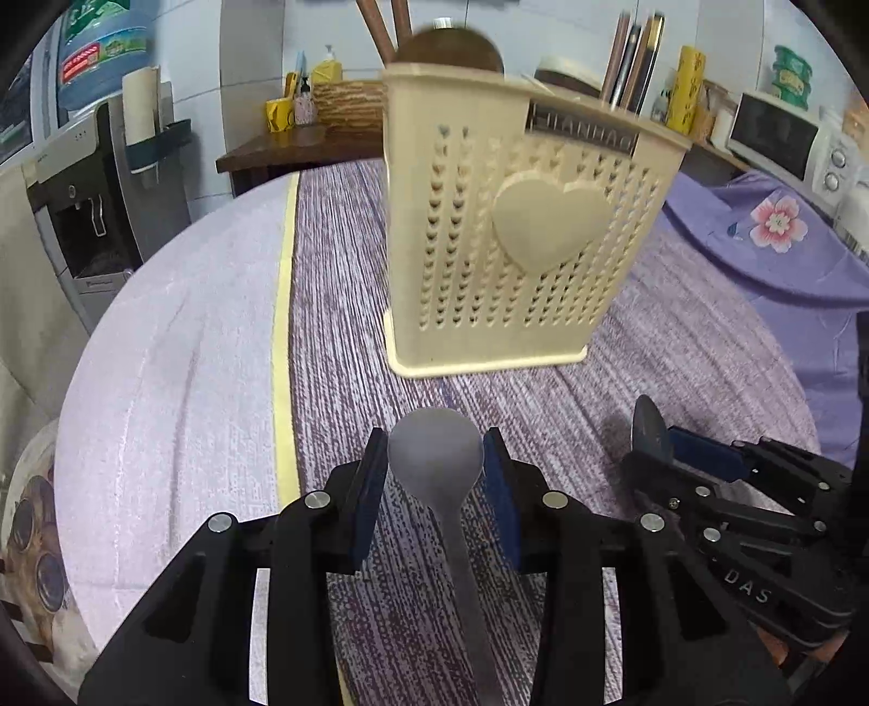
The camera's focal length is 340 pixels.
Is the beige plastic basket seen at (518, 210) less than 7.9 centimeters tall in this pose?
No.
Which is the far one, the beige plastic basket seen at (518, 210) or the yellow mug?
The yellow mug.
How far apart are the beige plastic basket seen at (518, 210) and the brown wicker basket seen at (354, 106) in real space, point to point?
68.0 centimeters.
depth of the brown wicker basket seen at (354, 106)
56.5 centimeters.
